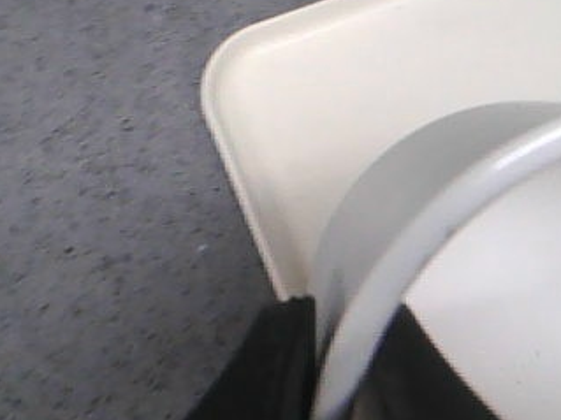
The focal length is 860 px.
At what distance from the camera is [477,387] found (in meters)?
0.192

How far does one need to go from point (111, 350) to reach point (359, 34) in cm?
18.2

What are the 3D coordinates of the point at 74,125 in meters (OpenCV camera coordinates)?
(-0.092, -0.038, 0.393)

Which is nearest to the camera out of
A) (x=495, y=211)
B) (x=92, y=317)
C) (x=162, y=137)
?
(x=495, y=211)

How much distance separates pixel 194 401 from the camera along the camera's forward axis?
35.3cm

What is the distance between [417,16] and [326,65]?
5.2 centimetres

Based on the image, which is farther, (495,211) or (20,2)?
(20,2)

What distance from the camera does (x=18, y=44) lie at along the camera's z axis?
406 mm

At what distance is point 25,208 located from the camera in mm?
380

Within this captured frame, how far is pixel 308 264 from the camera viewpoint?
0.372 m

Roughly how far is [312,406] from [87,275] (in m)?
0.278

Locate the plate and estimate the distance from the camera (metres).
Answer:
[505, 4], 0.411 metres

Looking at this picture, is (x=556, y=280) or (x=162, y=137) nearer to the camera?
(x=556, y=280)

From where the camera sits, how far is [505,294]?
0.189 metres

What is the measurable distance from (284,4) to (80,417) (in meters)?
0.207

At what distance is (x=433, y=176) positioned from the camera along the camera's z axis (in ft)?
0.365

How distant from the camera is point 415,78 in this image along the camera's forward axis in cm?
39.8

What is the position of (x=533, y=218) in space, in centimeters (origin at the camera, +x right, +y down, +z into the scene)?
(5.5, 0.2, 18.4)
